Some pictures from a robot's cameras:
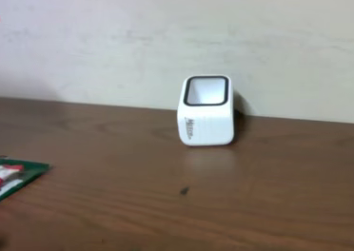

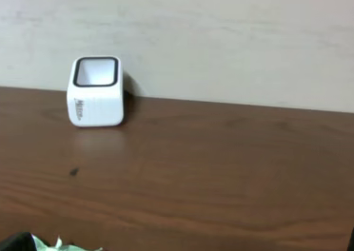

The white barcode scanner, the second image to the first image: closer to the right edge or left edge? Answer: Right edge.
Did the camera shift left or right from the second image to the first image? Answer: Left.
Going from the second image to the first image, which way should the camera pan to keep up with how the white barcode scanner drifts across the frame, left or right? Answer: Right.
